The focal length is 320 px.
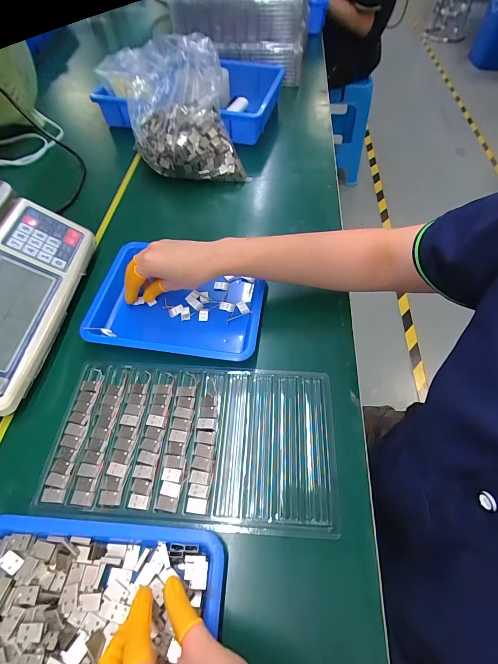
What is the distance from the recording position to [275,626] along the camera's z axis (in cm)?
26.7

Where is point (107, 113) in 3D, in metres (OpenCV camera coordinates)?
(-0.304, -0.470, 0.686)

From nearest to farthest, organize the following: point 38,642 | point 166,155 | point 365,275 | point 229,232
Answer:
1. point 38,642
2. point 365,275
3. point 166,155
4. point 229,232

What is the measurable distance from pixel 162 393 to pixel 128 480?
0.093 metres

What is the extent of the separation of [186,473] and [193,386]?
9.3 centimetres

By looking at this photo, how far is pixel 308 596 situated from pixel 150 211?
0.648 meters

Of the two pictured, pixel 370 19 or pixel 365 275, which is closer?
pixel 365 275

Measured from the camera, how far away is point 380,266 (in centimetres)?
38.1

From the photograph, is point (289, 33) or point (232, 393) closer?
point (232, 393)

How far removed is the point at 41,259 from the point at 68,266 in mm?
31

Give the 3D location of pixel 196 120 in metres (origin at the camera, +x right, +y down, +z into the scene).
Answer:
(-0.088, -0.354, 0.533)

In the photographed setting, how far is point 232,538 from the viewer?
11.64 inches

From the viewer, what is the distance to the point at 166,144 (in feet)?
1.795

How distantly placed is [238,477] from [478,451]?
20.9cm

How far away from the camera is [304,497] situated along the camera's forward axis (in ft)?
1.010

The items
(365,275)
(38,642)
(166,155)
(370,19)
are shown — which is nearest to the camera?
(38,642)

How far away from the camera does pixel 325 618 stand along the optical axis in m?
0.265

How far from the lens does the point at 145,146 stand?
0.560 m

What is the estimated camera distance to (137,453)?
1.080ft

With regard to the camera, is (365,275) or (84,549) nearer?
(84,549)

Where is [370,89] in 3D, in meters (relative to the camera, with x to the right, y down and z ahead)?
(0.572, -1.139, 1.499)

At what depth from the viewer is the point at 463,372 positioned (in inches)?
9.69

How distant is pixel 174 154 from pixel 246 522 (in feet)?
1.804
